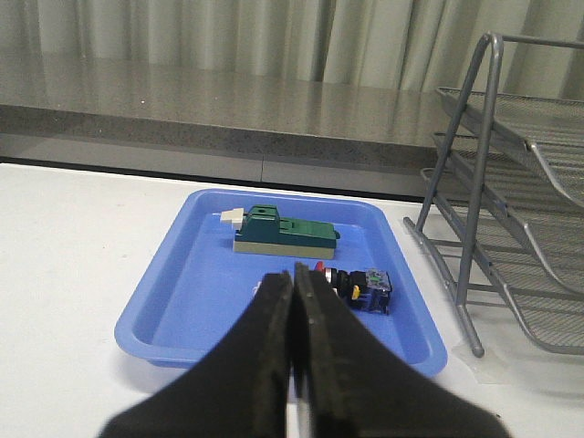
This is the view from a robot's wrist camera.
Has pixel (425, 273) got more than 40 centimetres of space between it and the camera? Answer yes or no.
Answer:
Yes
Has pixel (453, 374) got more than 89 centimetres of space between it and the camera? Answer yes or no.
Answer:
No
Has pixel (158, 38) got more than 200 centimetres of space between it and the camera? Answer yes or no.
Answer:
No
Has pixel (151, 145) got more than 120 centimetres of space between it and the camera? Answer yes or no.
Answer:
No
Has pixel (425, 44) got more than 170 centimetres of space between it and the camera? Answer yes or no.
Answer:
No
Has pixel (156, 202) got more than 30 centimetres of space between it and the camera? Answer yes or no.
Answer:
Yes
